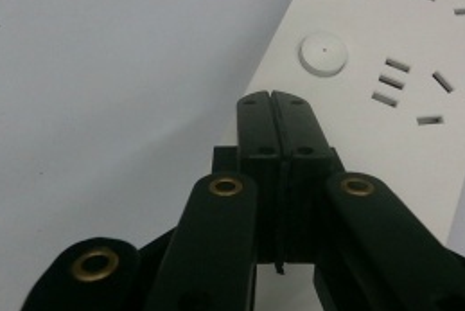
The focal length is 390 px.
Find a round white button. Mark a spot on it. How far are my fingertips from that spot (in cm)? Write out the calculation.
Where the fingertips would meet: pixel (277, 152), depth: about 11.2 cm
Round white button: pixel (324, 53), depth: about 12.1 cm
Ahead = object depth - fingertip depth = 12.1 - 11.2 = 0.9 cm
Right of the fingertips: about 1.5 cm
Down from the fingertips: about -3.1 cm
Straight-line distance = sqrt(ahead^2 + right^2 + down^2) = sqrt(0.9^2 + 1.5^2 + (-3.1)^2) = 3.6 cm
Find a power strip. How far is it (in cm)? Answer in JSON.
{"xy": [408, 56], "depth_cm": 12.3}
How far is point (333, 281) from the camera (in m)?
0.075
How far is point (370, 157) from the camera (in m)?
0.112
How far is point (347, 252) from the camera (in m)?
0.068
